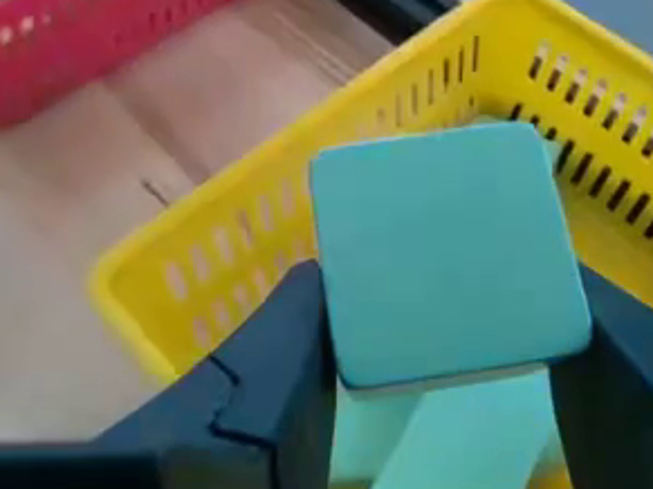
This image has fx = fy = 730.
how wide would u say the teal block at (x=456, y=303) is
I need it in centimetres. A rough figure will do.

I'd put it at 3 cm.

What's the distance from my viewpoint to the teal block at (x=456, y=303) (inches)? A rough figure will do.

The depth is 3 in.

